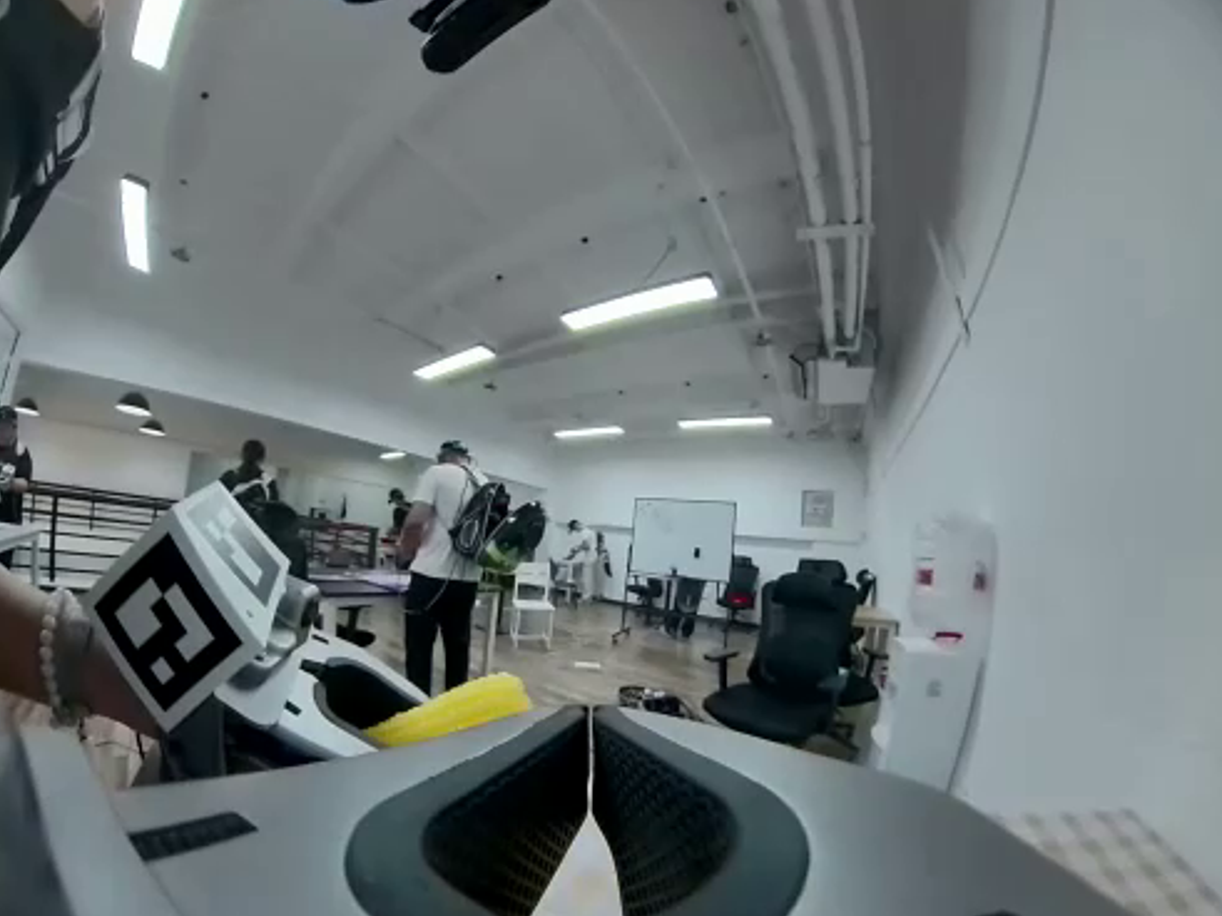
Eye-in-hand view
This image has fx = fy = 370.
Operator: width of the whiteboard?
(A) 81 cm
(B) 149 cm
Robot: (A) 81 cm
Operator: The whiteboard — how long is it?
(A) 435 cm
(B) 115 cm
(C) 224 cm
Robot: (B) 115 cm
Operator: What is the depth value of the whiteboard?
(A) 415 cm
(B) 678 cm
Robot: (A) 415 cm
